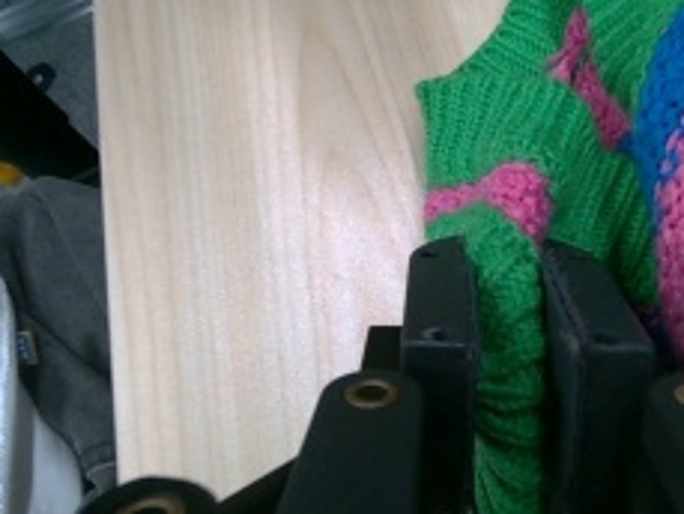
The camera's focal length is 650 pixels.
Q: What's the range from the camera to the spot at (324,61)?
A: 176 mm.
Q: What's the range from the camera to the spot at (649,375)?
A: 68 mm.
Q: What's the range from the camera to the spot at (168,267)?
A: 177 mm.
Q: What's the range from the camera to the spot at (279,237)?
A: 165 mm.
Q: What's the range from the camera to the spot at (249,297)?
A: 163 mm.
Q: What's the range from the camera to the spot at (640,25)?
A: 97 mm.
